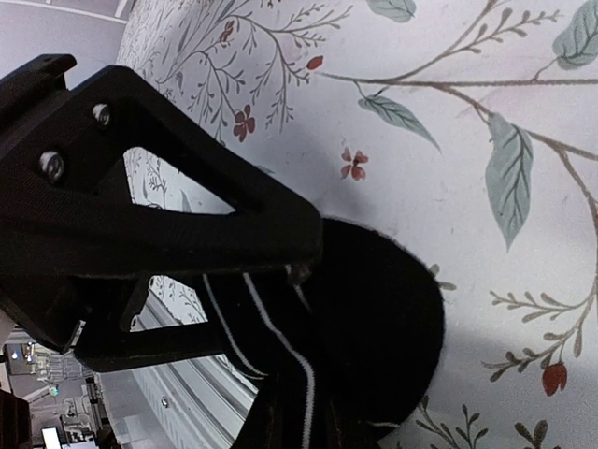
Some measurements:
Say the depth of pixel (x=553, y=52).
I'd estimate 2 in.
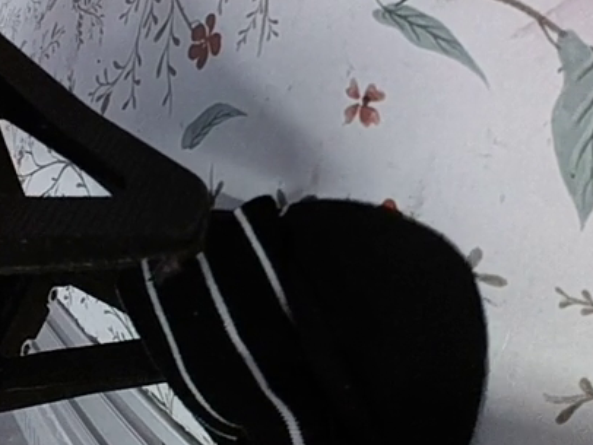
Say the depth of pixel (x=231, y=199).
I'd estimate 5 in.
